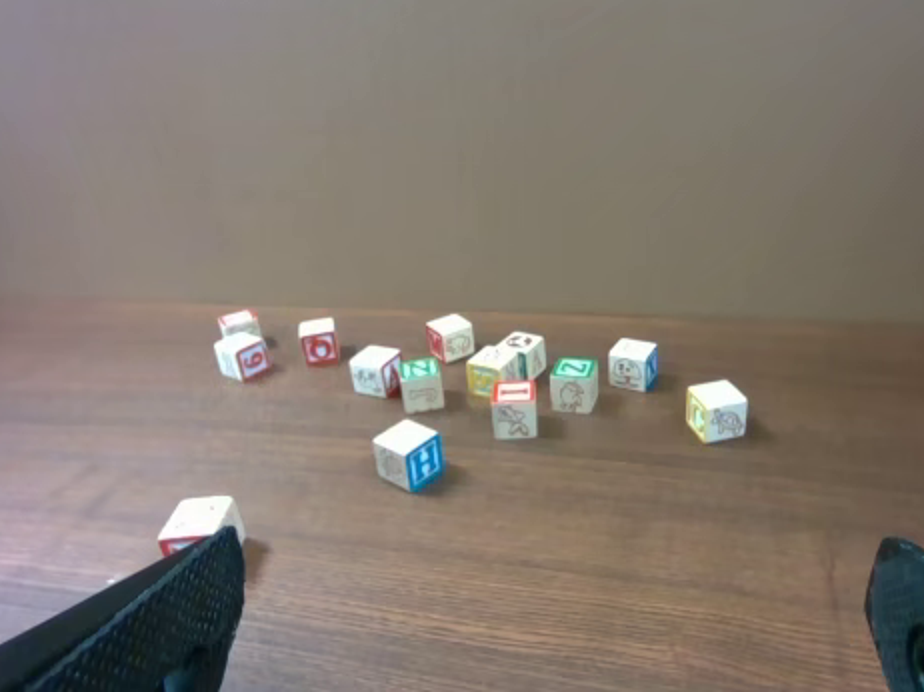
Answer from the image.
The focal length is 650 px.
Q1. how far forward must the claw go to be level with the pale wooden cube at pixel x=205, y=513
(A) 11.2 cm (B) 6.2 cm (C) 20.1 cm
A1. C

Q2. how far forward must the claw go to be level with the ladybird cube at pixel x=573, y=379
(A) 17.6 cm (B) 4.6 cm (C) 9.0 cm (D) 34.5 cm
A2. D

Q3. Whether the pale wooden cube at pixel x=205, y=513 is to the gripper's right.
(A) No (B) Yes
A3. A

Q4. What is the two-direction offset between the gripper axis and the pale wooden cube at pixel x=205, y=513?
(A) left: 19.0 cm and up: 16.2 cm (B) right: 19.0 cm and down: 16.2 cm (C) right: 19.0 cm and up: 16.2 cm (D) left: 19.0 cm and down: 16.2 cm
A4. D

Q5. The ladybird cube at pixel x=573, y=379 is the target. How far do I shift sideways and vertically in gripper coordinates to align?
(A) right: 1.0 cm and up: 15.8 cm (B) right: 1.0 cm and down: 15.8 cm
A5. B

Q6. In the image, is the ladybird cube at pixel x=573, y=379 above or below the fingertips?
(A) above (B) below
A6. A

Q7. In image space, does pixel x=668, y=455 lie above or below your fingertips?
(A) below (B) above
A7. B

